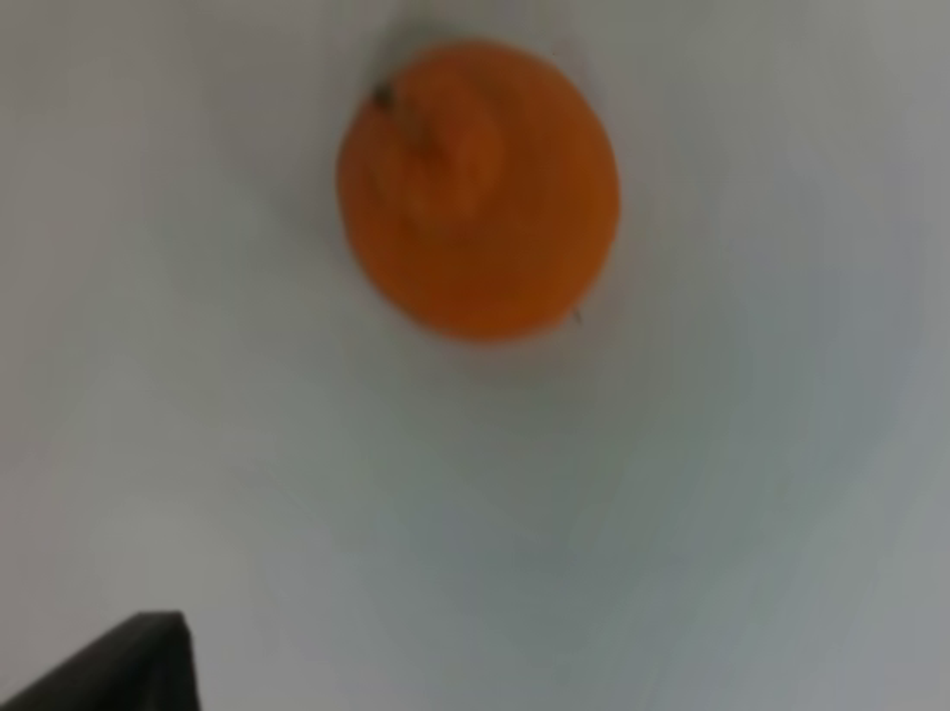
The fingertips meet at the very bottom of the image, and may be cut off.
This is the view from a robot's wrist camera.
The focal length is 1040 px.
how do i move the hand so it points straight at the orange at pixel (477, 171), left/right and up/down
Give it in centimetres. No need to be exact.
left: 2 cm and up: 3 cm
Depth to the orange at pixel (477, 171), please. Give it in centimetres. No need to be exact.
26 cm
